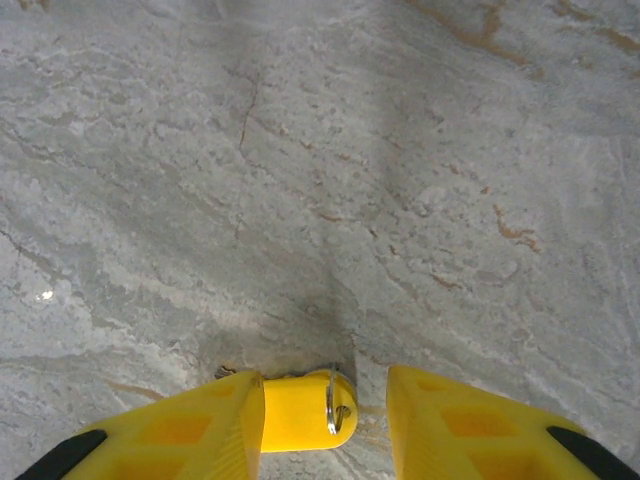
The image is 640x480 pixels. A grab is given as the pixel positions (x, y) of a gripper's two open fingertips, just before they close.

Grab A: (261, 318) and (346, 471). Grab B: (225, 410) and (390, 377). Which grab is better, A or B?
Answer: B

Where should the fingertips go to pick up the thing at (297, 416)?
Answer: [[243, 415], [383, 405]]

